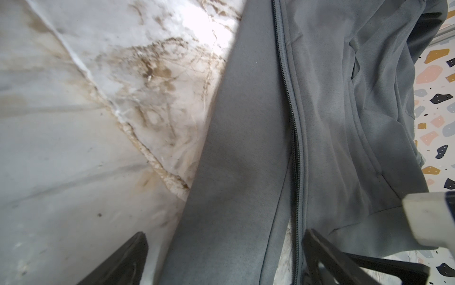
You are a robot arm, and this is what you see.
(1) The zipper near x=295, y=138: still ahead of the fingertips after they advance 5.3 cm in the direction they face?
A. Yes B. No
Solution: A. Yes
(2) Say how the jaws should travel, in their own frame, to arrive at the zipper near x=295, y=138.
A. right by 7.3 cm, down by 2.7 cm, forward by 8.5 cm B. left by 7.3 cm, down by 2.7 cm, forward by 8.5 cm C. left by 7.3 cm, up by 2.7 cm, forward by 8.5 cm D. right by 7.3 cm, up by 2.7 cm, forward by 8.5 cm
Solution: D. right by 7.3 cm, up by 2.7 cm, forward by 8.5 cm
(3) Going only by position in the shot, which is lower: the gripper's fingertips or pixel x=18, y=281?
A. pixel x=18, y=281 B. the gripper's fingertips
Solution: A. pixel x=18, y=281
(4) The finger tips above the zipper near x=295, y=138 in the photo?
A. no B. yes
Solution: A. no
